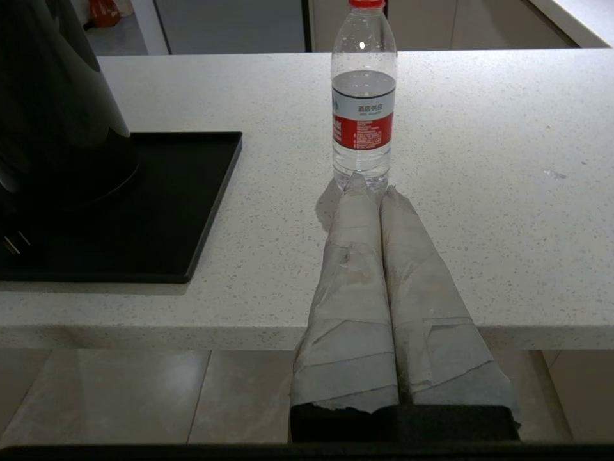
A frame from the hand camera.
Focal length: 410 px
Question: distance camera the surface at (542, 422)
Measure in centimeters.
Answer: approximately 99.4cm

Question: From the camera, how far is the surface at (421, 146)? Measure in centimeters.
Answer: approximately 52.2cm

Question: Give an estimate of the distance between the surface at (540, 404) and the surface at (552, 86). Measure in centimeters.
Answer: approximately 83.0cm

